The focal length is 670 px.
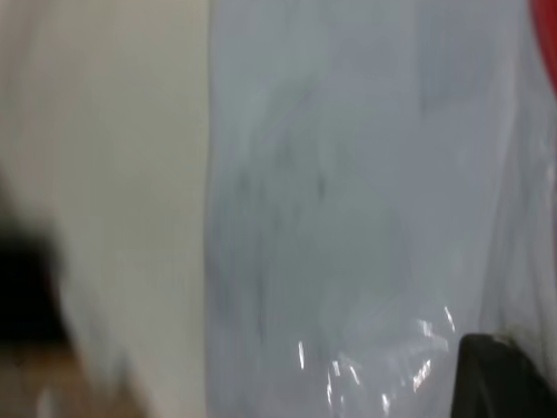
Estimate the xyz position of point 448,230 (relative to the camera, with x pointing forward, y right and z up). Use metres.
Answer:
(0.183, 0.045, -0.006)

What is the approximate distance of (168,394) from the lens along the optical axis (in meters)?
0.287

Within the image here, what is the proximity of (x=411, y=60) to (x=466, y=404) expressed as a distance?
11.4 centimetres

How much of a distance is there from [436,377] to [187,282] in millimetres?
126

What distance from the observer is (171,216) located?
29.2cm

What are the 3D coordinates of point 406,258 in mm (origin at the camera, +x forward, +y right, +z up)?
(193, 36, -14)

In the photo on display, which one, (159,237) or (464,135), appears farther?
(159,237)

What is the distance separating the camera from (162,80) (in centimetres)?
30.4

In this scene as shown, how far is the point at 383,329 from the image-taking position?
0.196m

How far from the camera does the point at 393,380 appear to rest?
192 mm

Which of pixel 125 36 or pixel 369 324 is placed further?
pixel 125 36

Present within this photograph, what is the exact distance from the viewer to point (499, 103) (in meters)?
0.176

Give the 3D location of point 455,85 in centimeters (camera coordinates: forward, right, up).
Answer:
(18.5, 4.8, 3.4)

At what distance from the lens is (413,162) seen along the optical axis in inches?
7.65

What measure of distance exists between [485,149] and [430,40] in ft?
0.121

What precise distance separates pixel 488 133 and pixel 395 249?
0.136 feet

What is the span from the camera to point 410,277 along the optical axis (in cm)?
19.1

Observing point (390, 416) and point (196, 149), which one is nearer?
point (390, 416)

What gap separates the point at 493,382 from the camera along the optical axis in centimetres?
10.8

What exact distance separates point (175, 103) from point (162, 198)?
0.042 metres
